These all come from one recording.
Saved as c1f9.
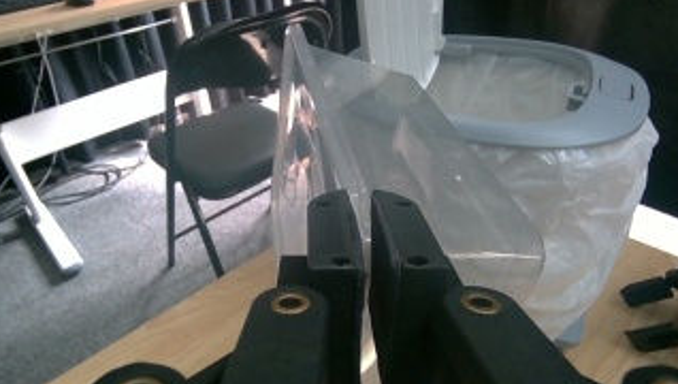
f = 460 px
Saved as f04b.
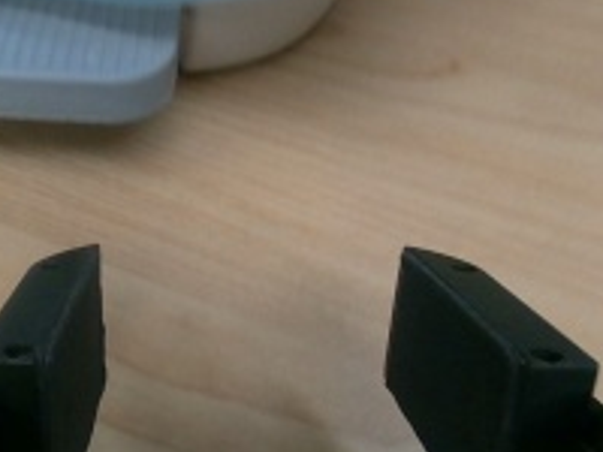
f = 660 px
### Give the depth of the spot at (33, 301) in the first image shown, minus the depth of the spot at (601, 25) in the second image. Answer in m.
1.11 m

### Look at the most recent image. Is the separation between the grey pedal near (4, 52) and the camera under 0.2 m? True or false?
True

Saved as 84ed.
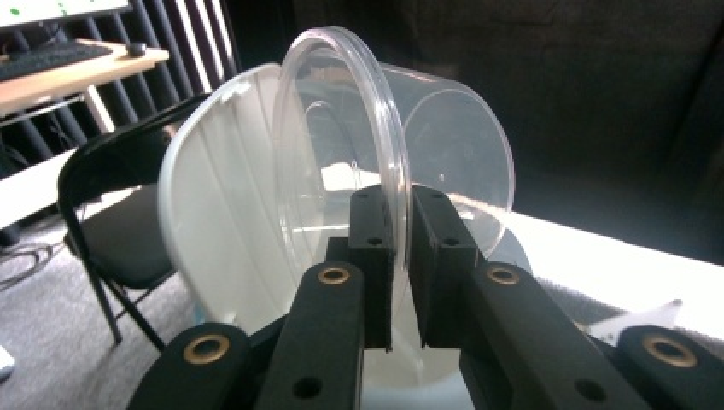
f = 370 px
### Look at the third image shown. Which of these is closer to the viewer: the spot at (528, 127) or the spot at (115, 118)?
The spot at (528, 127)

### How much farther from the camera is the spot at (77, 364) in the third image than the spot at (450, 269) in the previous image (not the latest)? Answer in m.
1.04 m

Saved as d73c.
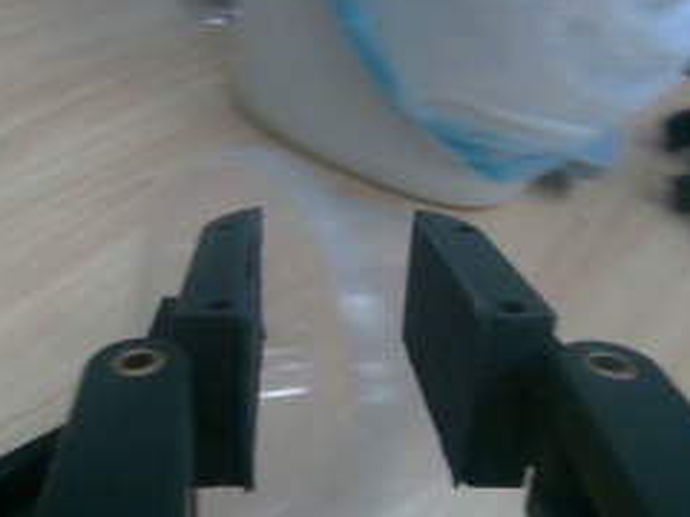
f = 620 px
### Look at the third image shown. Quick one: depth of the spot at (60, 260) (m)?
1.50 m

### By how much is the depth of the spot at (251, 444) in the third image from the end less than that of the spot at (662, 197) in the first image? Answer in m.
1.16 m

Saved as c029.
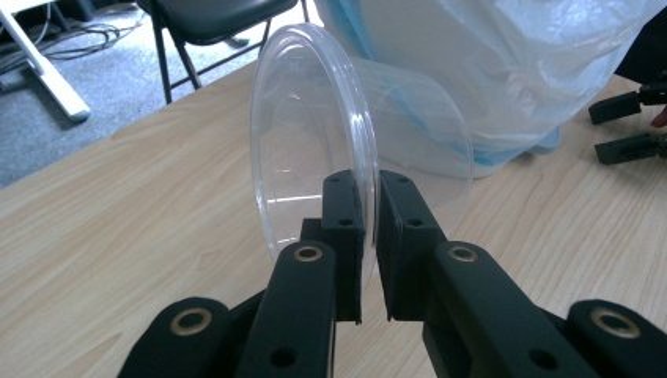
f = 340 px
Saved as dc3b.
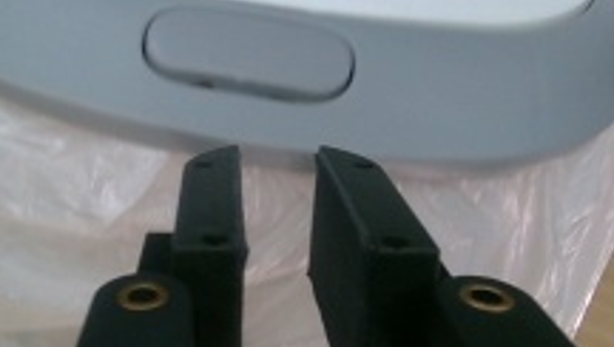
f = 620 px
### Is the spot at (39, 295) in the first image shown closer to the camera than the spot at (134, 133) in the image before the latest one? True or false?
False

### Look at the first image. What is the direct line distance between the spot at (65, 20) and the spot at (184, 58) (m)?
0.53 m

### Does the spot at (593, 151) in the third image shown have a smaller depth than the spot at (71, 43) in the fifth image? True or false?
True

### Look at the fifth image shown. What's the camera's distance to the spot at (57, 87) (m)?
1.27 m

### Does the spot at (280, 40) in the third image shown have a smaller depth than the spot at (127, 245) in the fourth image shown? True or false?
False

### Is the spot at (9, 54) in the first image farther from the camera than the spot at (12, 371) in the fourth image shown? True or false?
True

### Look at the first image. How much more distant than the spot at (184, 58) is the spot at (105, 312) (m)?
0.44 m

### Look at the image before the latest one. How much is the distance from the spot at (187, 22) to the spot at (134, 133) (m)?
0.59 m

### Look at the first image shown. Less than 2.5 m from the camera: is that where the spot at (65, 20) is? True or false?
True

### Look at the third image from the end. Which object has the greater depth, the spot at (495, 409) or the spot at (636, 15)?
The spot at (636, 15)

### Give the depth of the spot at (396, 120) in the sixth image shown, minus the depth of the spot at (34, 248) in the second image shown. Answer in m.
-0.02 m

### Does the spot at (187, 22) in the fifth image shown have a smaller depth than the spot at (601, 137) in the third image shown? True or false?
True

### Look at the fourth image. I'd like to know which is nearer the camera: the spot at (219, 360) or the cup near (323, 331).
The spot at (219, 360)

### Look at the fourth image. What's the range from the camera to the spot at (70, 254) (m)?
0.25 m

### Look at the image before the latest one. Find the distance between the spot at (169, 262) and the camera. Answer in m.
0.26 m

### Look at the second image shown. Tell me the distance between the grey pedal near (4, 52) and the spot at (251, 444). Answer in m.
0.09 m

